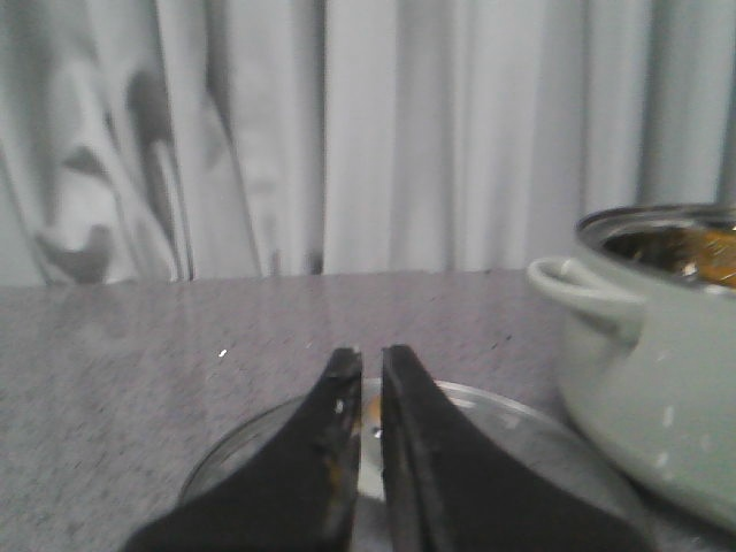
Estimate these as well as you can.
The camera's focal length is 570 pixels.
* **farthest of the point at 191,444 and the point at 339,183:** the point at 339,183
* **more distant: the point at 129,337 or the point at 247,131:** the point at 247,131
* **the point at 273,360 depth estimate:** 48.7 cm
